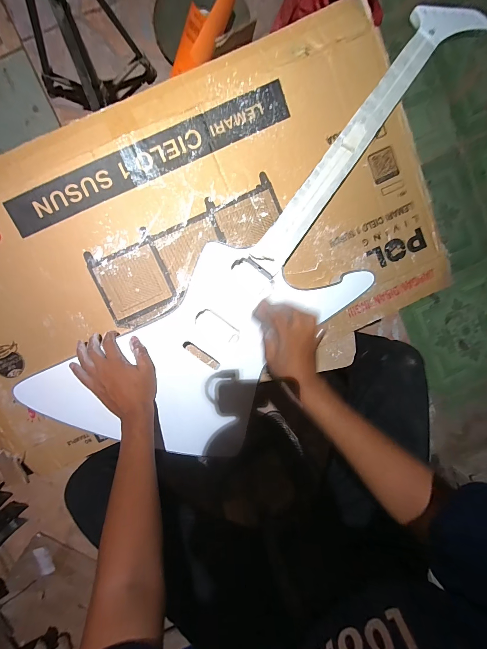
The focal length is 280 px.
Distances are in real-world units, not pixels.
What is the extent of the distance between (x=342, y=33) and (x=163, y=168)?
0.373 metres

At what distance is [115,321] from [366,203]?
51.7 centimetres

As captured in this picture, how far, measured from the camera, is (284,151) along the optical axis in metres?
0.546

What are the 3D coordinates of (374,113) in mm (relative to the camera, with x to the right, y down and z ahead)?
(212, -344, 539)

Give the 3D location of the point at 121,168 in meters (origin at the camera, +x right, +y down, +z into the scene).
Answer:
(-0.212, -0.260, 0.490)

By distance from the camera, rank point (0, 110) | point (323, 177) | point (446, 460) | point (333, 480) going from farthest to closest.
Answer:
point (446, 460) > point (0, 110) > point (323, 177) > point (333, 480)

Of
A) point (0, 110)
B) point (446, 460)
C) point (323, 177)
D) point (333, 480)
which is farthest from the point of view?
point (446, 460)

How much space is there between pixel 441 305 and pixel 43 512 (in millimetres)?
1545

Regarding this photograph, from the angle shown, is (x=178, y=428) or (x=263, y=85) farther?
(x=263, y=85)

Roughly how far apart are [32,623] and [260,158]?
1.561 m

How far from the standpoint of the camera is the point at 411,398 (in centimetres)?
47.8

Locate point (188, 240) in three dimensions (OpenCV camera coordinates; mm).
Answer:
(-106, -147, 522)

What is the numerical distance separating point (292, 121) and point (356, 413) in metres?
0.505

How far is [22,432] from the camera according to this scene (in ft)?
1.523

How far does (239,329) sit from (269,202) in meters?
0.240

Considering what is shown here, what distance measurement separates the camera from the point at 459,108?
1.140 metres

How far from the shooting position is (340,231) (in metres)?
0.570

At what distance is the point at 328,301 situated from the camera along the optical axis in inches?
20.24

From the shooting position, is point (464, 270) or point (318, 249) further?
point (464, 270)

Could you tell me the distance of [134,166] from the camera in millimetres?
494

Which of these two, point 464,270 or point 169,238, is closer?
point 169,238

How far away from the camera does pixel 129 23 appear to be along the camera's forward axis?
0.907m

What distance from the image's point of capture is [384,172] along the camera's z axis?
1.905 ft
